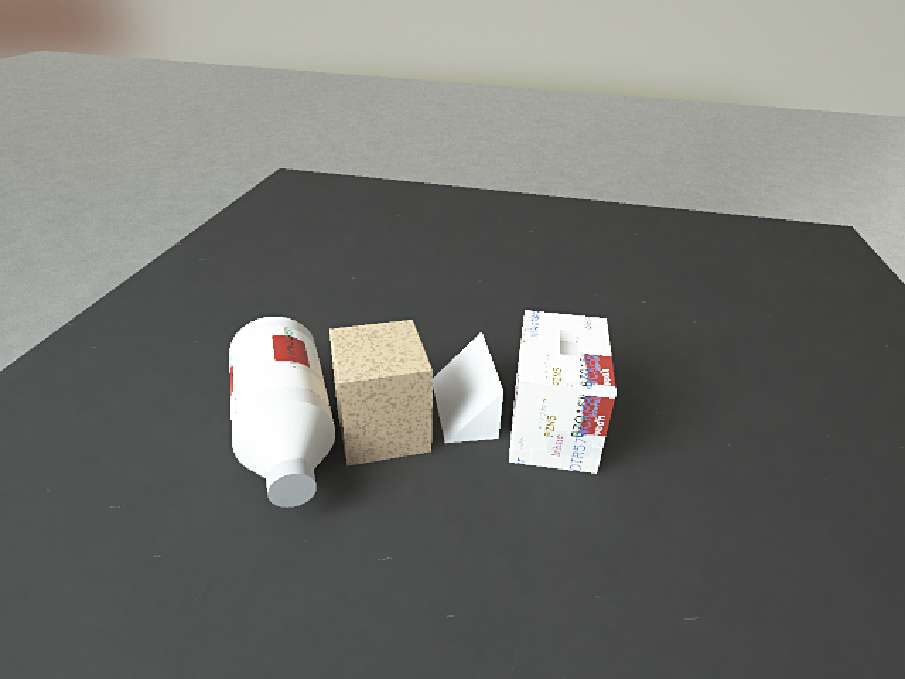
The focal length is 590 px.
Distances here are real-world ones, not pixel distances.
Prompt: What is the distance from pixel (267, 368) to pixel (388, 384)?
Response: 8.9 centimeters

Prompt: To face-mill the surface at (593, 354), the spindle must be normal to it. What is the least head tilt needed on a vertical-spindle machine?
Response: 0 degrees

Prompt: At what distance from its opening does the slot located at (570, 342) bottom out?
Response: 1.0 centimeters

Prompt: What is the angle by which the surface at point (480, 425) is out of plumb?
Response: 1 degree

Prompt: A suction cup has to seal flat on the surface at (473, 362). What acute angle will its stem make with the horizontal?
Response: 42 degrees

